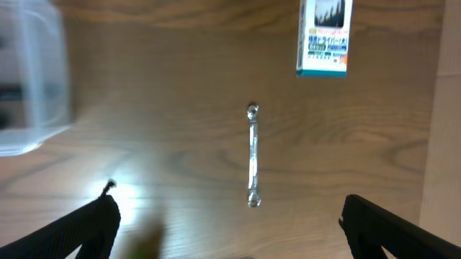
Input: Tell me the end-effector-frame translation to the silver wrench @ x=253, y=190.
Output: right by 1.6 in, down by 7.2 in, forward by 9.3 in
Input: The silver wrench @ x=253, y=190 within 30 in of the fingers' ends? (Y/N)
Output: Y
